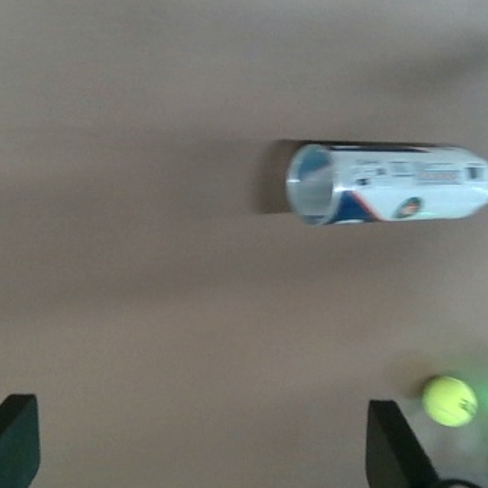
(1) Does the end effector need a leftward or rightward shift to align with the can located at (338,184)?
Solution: right
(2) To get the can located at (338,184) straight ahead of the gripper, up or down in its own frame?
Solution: up
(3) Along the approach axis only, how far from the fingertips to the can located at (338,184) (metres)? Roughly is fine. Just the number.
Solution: 0.32
